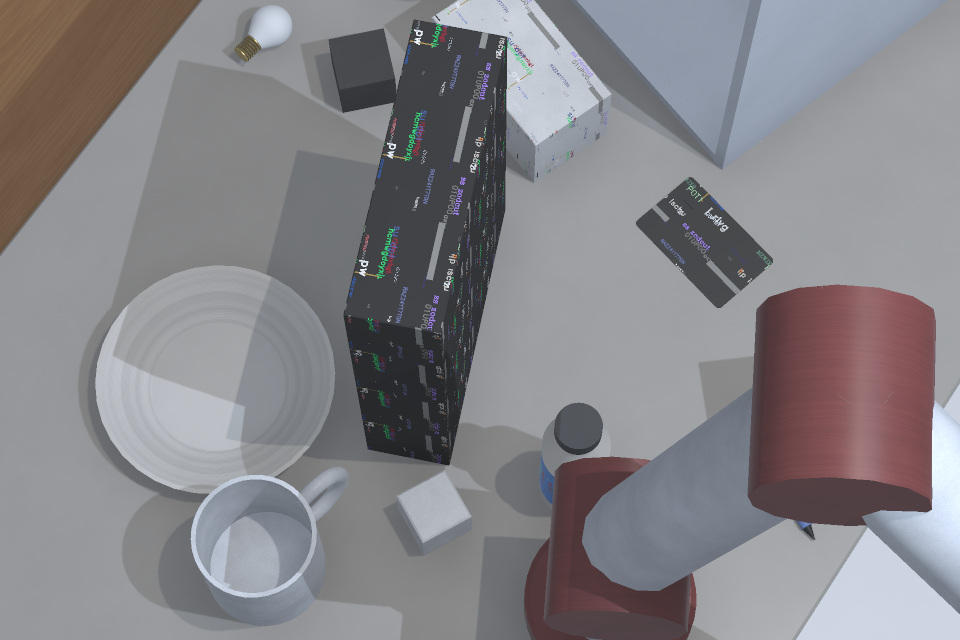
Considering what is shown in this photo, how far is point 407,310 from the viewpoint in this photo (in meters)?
1.35

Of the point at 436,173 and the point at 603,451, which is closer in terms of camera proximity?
the point at 436,173

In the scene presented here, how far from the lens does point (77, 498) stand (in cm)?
160.2

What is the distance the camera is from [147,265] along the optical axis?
1656 mm

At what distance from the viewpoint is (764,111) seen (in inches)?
64.15

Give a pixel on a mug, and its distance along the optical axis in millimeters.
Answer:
[264,545], 1586 millimeters

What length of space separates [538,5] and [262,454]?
0.36 meters

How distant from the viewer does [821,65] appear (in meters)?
1.63

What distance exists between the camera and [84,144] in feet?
6.96

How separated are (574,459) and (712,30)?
0.38m

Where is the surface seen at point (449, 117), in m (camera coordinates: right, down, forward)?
(-0.018, -0.118, 1.387)

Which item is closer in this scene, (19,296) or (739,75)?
(739,75)

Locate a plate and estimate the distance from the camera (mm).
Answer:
(214, 378), 1625 mm

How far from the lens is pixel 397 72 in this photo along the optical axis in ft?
5.59

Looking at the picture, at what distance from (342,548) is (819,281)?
1.241 feet

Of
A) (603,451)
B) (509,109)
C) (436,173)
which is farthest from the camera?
(509,109)

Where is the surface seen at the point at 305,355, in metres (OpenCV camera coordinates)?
(-0.119, 0.024, 1.620)

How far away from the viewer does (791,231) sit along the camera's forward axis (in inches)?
65.43

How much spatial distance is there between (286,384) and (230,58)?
0.25m
